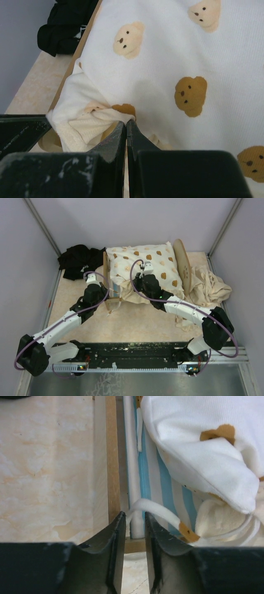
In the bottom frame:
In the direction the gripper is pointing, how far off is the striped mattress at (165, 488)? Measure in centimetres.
8.2

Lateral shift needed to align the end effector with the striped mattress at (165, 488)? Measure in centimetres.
right: 4.5

